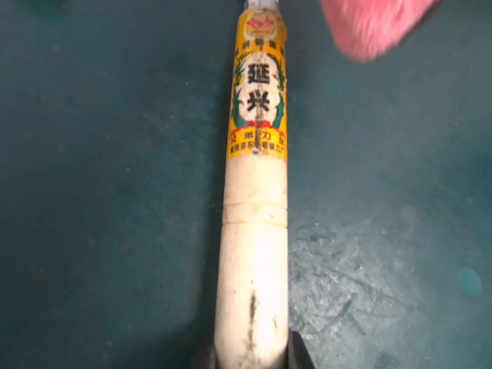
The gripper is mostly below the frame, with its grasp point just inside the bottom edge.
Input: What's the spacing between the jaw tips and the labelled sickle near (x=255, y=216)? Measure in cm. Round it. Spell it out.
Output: Five centimetres.
